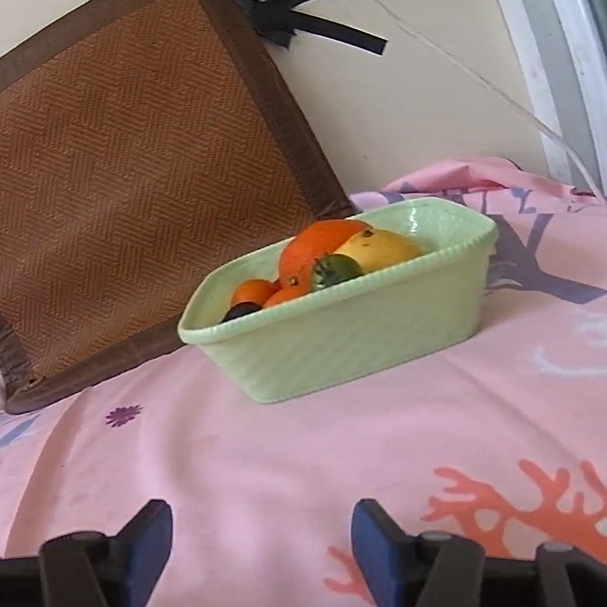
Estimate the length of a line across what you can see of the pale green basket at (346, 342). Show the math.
Actual size ≈ 15.0 cm
Opposite edges: (203, 349), (491, 251)
Apparent size = √((491 − 203)² + (349 − 251)²) = 304 px
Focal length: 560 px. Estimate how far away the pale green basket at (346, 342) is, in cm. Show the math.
Distance from the camera = focal length × actual size / apparent size = 560 × 15.0 / 304 = 27.6 cm
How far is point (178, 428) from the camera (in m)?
0.310
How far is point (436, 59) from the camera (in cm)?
48.3
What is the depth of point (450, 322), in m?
0.266
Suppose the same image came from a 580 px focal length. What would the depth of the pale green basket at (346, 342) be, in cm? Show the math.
Distance from the camera = focal length × actual size / apparent size = 580 × 15.0 / 304 = 28.6 cm
